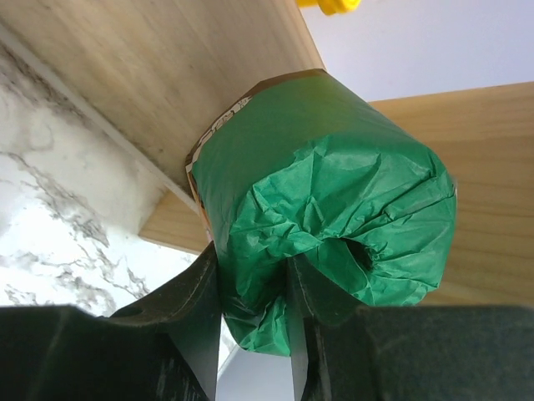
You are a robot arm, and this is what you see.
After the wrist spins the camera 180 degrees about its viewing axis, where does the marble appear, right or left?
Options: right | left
right
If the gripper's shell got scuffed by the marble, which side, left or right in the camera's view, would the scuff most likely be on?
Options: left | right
left
